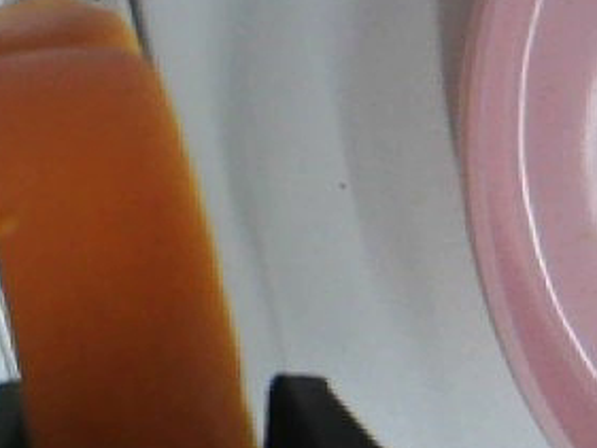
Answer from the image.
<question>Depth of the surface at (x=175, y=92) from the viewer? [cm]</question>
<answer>21.2 centimetres.</answer>
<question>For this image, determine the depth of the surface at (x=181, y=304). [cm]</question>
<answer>8.8 centimetres.</answer>
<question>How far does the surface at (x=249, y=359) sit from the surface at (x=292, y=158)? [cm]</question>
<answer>4.4 centimetres.</answer>
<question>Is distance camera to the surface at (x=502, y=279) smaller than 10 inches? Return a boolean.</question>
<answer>True</answer>
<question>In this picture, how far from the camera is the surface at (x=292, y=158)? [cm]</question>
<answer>21.7 centimetres.</answer>
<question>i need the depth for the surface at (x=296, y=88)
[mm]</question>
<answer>214 millimetres.</answer>
